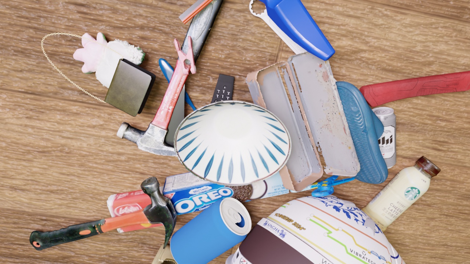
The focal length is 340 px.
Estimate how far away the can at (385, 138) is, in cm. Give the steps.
Endpoints: (380, 107), (391, 167)
True size ~ 11.0 cm
Size in the image = sqrt((391 - 380)**2 + (167 - 107)**2) = 61 px
Distance = focal length * true size / size in the image = 340 * 11.0 / 61 = 61.3 cm
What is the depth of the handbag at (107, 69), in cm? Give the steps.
Endpoints: (41, 39), (151, 88)
True size ~ 18.6 cm
Size in the image = sqrt((151 - 41)**2 + (88 - 39)**2) = 120 px
Distance = focal length * true size / size in the image = 340 * 18.6 / 120 = 52.7 cm
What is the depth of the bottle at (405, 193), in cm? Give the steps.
Endpoints: (373, 221), (432, 162)
True size ~ 15.8 cm
Size in the image = sqrt((432 - 373)**2 + (221 - 162)**2) = 83 px
Distance = focal length * true size / size in the image = 340 * 15.8 / 83 = 64.7 cm
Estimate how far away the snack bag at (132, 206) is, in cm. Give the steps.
Endpoints: (106, 200), (161, 225)
True size ~ 11.7 cm
Size in the image = sqrt((161 - 106)**2 + (225 - 200)**2) = 60 px
Distance = focal length * true size / size in the image = 340 * 11.7 / 60 = 66.3 cm
